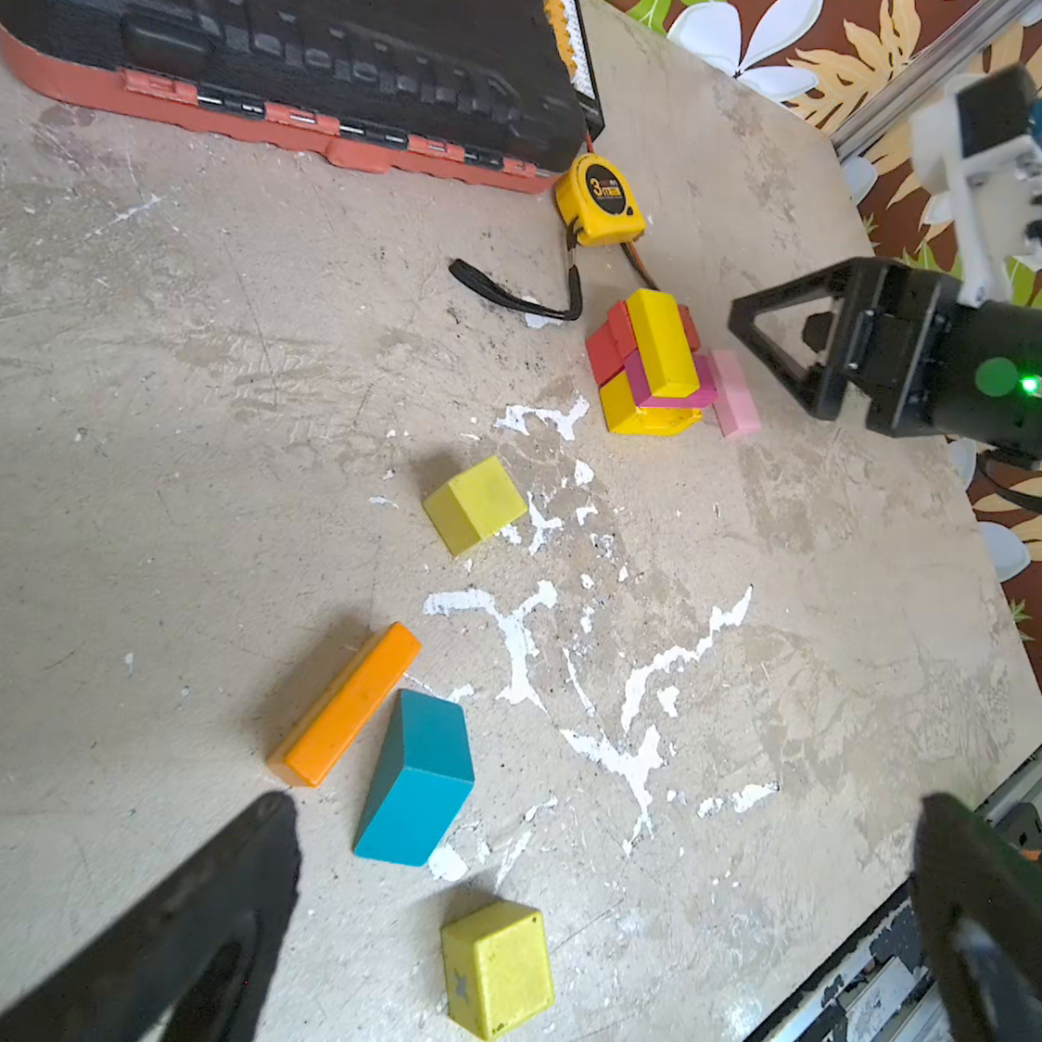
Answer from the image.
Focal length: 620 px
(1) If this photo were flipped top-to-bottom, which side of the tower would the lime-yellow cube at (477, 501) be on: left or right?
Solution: Left.
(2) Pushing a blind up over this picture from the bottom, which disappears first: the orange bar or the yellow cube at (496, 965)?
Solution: The yellow cube.
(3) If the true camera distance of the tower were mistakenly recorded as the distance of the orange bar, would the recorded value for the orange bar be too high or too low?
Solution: Too high.
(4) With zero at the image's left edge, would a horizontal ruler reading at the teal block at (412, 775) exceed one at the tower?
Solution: No.
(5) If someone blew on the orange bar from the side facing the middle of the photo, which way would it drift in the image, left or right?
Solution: Left.
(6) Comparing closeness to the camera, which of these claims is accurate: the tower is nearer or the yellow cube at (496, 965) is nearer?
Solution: The yellow cube is nearer.
